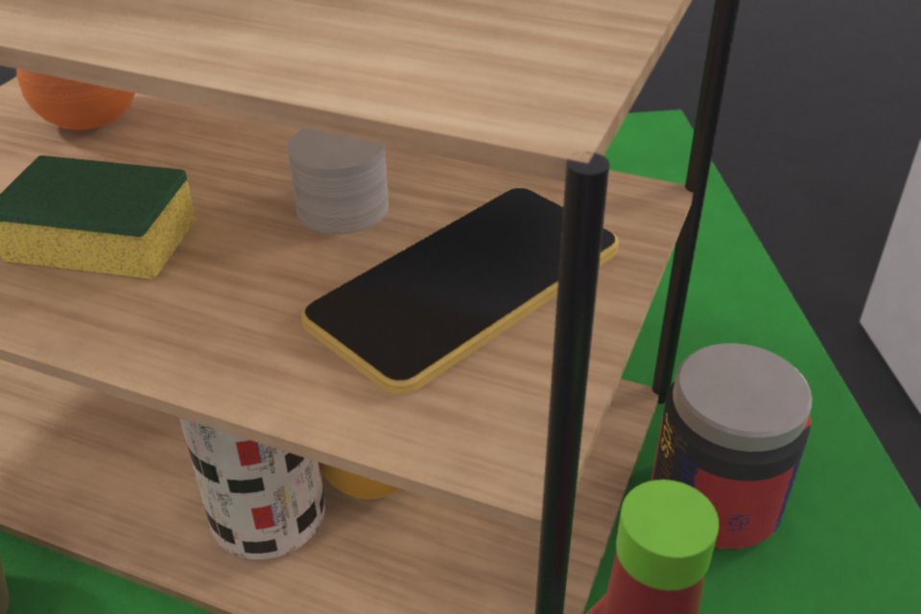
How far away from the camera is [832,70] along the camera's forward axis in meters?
2.67

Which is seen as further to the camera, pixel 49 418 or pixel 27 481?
pixel 49 418

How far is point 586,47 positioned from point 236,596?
1.204 ft

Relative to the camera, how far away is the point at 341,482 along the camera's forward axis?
0.56 meters

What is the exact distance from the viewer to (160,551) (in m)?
0.56

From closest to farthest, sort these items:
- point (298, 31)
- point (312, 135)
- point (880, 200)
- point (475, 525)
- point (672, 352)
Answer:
point (298, 31) < point (312, 135) < point (475, 525) < point (672, 352) < point (880, 200)

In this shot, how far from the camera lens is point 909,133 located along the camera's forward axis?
239.9cm

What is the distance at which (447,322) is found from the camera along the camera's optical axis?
1.496 ft

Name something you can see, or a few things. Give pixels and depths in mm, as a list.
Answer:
- cylinder (338,181): 504 mm
- phone (446,292): 474 mm

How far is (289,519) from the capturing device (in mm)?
539

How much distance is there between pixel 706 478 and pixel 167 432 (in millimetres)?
343

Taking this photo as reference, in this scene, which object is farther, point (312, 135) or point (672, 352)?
point (672, 352)

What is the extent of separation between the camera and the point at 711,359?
551mm

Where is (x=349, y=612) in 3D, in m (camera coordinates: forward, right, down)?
(0.532, -0.061, 0.167)

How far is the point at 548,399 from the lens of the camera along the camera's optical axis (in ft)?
1.41

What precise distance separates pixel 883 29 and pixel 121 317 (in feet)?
9.50

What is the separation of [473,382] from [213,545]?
8.84 inches

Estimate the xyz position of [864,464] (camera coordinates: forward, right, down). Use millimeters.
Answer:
(619, 258, 101)
